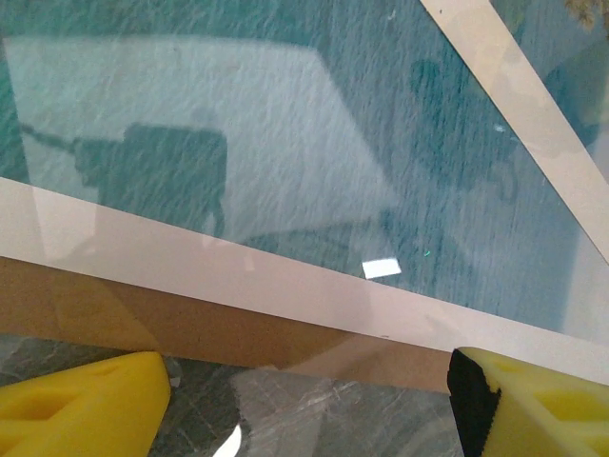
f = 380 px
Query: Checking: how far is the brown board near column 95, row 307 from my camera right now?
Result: 3 in
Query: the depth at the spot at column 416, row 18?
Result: 5 in
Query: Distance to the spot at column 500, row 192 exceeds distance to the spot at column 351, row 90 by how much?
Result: 1 in
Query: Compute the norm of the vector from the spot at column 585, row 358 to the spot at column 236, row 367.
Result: 6 in
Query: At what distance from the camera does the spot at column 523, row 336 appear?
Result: 6 in
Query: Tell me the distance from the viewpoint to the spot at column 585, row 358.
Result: 6 in
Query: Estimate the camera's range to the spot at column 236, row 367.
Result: 4 in
